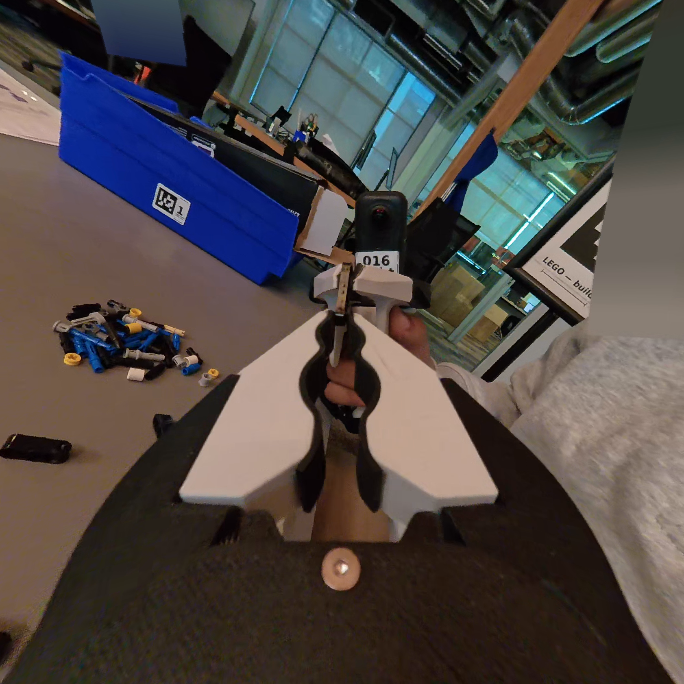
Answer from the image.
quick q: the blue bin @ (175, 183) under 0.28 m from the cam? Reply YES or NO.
NO
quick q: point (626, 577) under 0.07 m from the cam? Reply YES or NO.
NO
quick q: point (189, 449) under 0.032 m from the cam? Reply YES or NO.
NO
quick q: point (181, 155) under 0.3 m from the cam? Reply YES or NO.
NO
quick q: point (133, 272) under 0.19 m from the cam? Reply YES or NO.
NO
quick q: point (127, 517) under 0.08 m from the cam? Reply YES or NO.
YES
